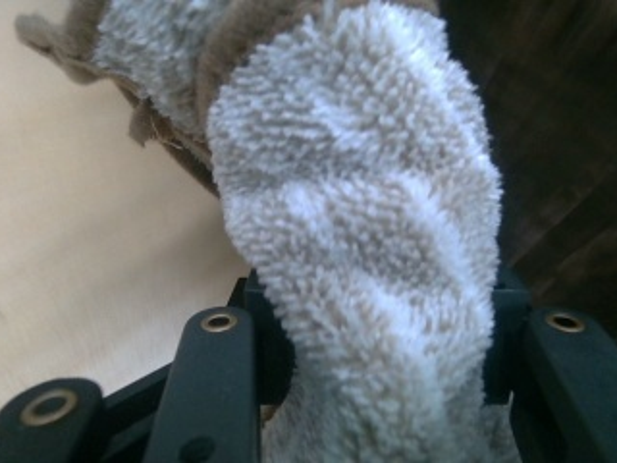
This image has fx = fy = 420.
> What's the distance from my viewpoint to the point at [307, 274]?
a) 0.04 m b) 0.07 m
b
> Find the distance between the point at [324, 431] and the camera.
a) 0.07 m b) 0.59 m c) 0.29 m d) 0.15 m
a
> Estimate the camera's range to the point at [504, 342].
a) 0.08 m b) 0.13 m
a
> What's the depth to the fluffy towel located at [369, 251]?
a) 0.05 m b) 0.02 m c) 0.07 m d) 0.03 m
c
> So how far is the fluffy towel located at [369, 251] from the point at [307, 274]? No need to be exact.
0.01 m
